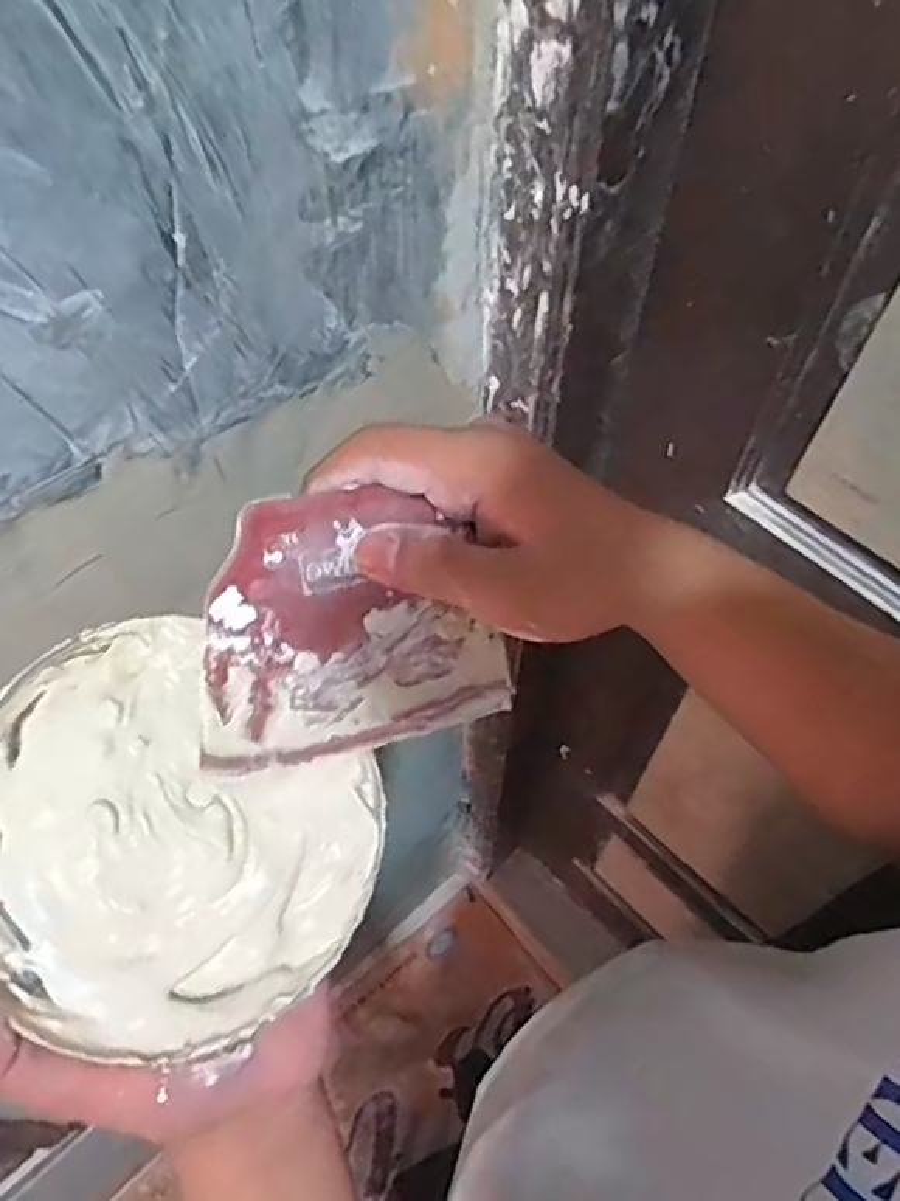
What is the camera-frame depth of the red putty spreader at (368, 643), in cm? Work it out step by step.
Edges: (203, 651), (507, 649)
Physical size across the line of sight ≈ 11.2 cm
Apparent size = √((507 - 203)² + (651 - 649)²) = 304 px
Focal length ≈ 870 px
Distance = focal length · physical size / apparent size = 870 · 11.2 / 304 = 32.1 cm
